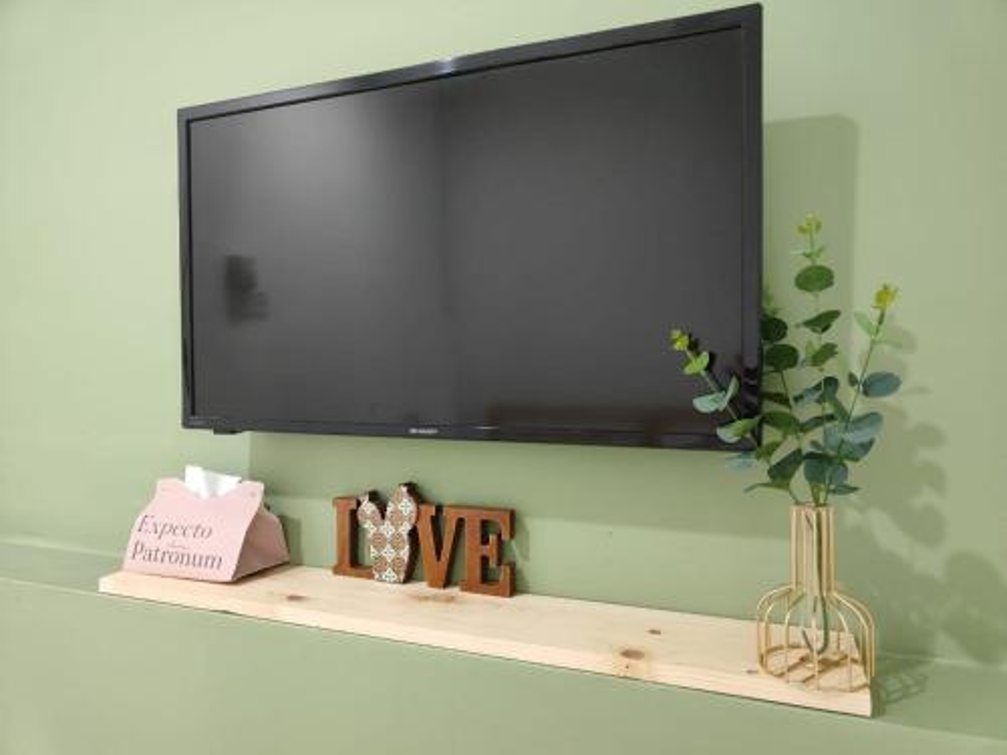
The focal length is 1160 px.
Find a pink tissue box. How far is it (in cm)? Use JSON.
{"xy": [206, 534], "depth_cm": 155.7}
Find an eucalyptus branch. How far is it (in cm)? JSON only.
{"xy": [784, 359], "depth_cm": 128.5}
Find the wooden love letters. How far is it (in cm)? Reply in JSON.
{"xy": [429, 536], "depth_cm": 151.1}
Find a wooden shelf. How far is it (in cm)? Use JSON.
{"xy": [504, 627], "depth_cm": 134.7}
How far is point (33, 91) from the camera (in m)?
1.884
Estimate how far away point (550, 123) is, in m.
1.388
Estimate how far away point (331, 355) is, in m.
1.525
